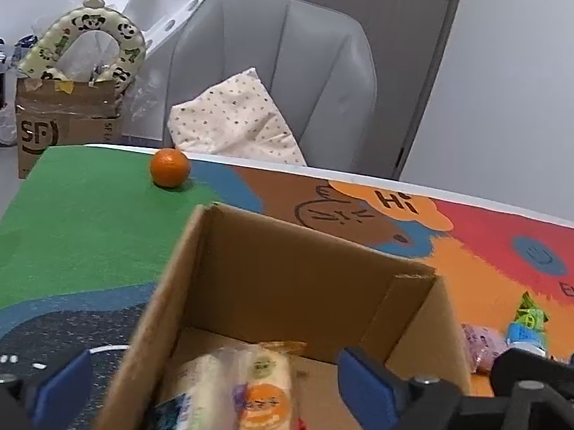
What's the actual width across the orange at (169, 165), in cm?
4.3 centimetres
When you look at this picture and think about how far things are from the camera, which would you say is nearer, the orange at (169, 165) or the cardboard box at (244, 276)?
the cardboard box
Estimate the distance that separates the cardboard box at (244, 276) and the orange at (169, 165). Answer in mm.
222 millimetres
